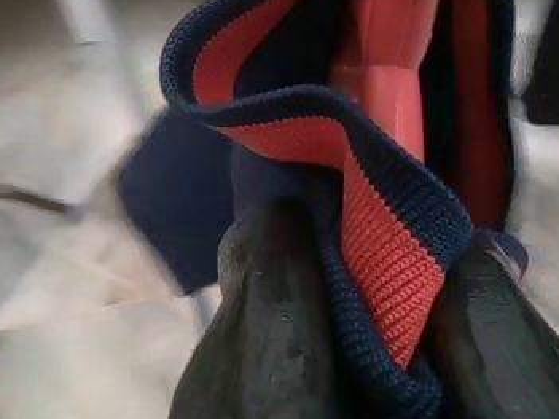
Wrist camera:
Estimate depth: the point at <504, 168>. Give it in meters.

0.106 m

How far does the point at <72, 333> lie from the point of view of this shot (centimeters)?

91.6 cm

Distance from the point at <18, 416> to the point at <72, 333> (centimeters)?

12.2 cm

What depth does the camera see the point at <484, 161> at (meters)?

0.104 m

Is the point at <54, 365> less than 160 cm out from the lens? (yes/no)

Yes

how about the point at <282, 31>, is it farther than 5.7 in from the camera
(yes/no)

No

